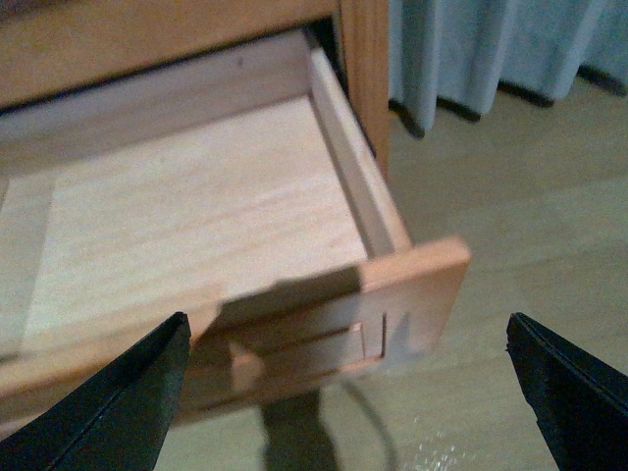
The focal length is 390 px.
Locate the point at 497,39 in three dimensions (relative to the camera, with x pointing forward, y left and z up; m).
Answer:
(0.642, -0.305, 0.333)

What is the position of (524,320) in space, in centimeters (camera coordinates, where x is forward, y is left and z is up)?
(9.4, -5.1, -1.9)

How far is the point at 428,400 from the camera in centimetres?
48.9

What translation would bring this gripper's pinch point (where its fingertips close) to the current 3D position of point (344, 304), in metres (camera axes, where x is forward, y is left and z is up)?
(0.074, -0.006, -0.006)

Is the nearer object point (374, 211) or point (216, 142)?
point (374, 211)

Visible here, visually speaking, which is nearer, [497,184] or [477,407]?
[477,407]

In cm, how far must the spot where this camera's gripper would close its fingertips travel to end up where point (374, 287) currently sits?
7.1

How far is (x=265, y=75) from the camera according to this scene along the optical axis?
1.235 ft

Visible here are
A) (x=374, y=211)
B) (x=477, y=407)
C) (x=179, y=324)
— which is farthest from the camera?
(x=477, y=407)

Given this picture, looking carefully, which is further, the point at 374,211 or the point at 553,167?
the point at 553,167

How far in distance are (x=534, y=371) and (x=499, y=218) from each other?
24.65 inches

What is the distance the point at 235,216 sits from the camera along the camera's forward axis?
0.335m

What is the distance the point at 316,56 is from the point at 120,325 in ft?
0.880

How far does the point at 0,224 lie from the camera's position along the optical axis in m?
0.378

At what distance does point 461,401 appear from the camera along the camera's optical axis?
0.483m

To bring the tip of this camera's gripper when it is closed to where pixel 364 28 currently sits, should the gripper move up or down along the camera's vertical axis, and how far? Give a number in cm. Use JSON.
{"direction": "up", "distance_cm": 18.5}

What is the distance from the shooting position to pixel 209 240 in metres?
0.327

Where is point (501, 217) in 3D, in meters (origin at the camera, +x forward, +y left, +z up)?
(0.654, -0.315, 0.038)

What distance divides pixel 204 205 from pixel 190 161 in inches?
2.38

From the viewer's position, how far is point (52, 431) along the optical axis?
6.3 cm

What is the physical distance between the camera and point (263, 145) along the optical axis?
0.376 metres

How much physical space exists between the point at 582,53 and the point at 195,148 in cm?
70.6

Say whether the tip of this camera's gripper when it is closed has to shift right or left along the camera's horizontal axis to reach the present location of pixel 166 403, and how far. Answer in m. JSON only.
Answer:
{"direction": "left", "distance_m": 0.042}

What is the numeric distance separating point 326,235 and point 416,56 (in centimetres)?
49.9

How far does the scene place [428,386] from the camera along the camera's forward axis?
498 mm

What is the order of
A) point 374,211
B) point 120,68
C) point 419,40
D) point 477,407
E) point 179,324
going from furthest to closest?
point 419,40 > point 477,407 > point 120,68 > point 374,211 > point 179,324

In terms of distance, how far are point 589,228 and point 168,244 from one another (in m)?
0.633
